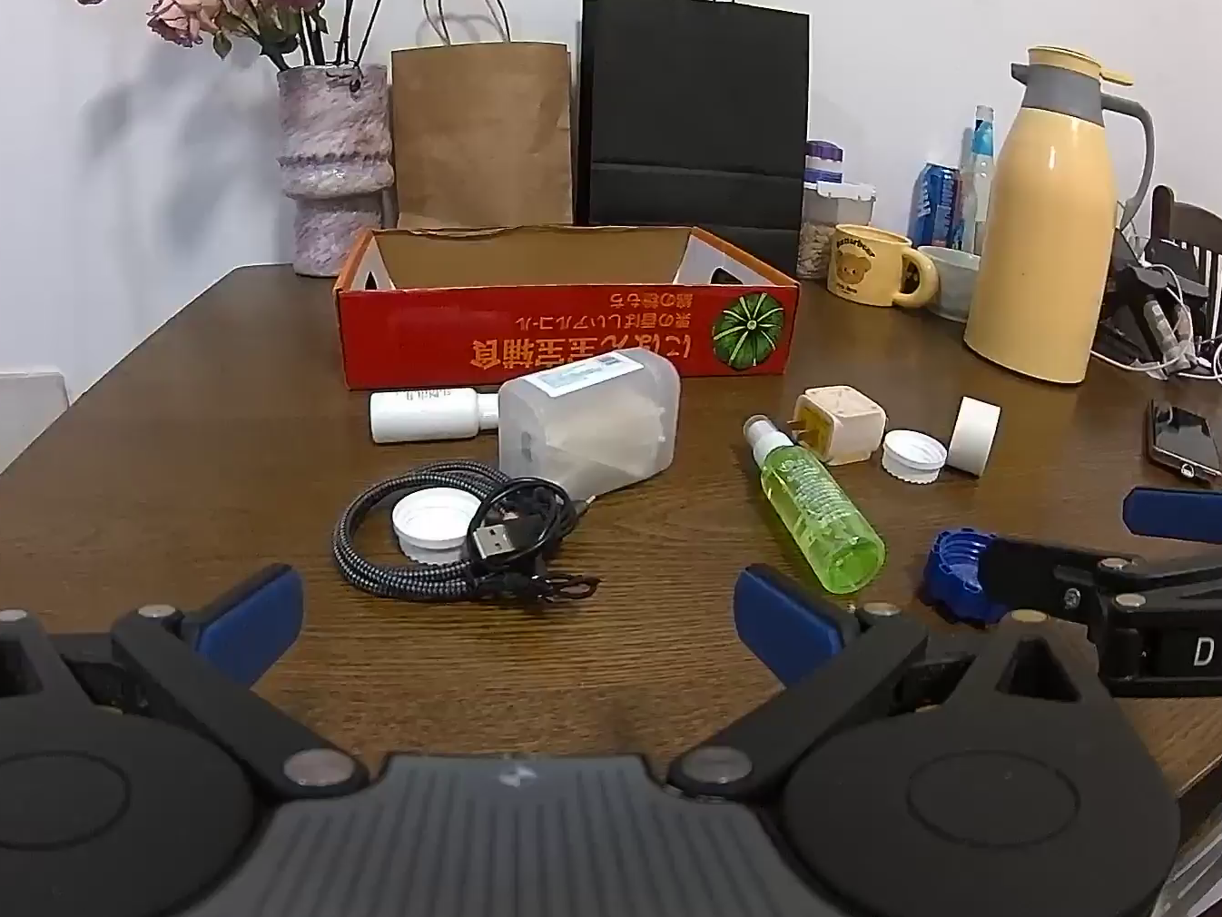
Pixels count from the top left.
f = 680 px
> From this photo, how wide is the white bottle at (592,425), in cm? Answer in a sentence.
Edge to edge, the white bottle at (592,425) spans 9.2 centimetres.
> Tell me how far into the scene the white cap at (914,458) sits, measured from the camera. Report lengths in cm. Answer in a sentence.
From the viewpoint of this photo, the white cap at (914,458) is 34.5 centimetres away.
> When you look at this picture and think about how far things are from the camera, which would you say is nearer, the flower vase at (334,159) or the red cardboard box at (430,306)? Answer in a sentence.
The nearer to the camera, of the flower vase at (334,159) and the red cardboard box at (430,306), is the red cardboard box.
